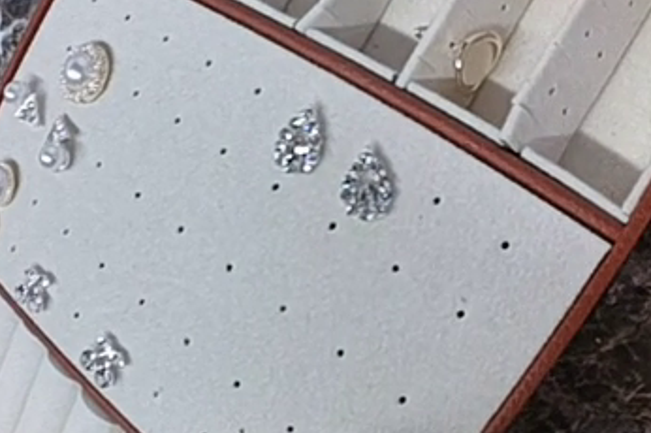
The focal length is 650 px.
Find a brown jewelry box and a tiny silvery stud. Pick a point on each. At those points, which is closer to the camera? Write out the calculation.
Brown jewelry box: at (621, 230), depth ≈ 9.9 cm
Tiny silvery stud: at (300, 140), depth ≈ 12.2 cm
Depths: 9.9 < 12.2
Closer to the camera: brown jewelry box
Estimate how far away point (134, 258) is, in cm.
13.8
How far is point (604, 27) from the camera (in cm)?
10.7
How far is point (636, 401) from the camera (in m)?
0.116
